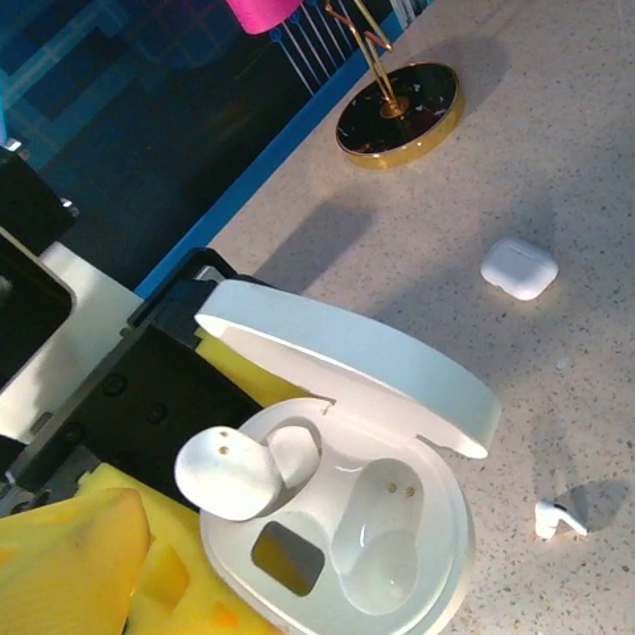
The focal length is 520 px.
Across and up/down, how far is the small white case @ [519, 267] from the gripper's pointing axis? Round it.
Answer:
Move 10 centimetres right and 7 centimetres down.
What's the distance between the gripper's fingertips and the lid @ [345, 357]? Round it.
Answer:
About 3 centimetres from the lid @ [345, 357].
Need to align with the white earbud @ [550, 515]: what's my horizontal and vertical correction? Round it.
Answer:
That's 10 centimetres right and 17 centimetres down.
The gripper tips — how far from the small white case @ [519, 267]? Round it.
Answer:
Approximately 34 centimetres.
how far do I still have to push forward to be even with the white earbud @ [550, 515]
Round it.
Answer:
16 centimetres ahead.
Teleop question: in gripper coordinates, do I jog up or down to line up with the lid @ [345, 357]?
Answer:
The gripper should go up.
